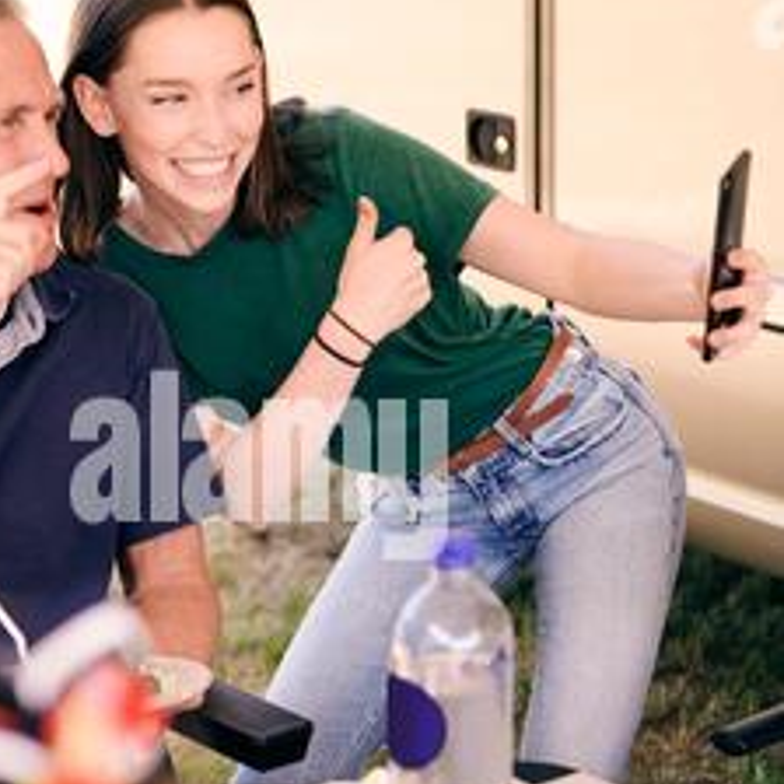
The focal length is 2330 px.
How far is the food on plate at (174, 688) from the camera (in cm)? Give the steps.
Edge pixels: (144, 671), (211, 671)
True size ≈ 6.3 cm
Size in pixels = 211 - 144 = 67 px
Distance = focal length · true size / size in pixels = 2330 · 6.3 / 67 = 219.1 cm
